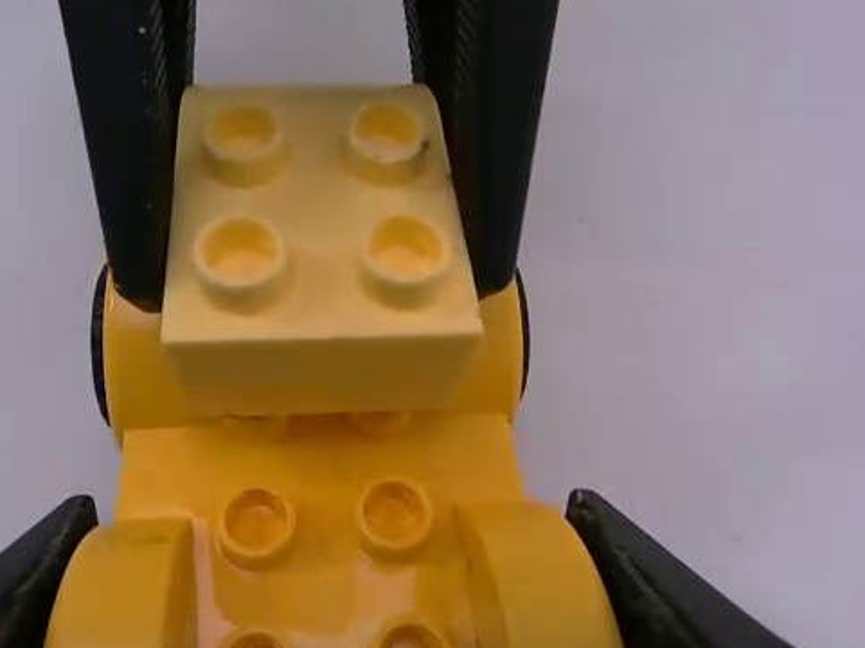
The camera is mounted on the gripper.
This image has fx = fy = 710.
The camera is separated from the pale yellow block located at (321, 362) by 7.4 centimeters.
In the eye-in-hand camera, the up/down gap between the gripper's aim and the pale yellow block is 3.2 centimeters up.
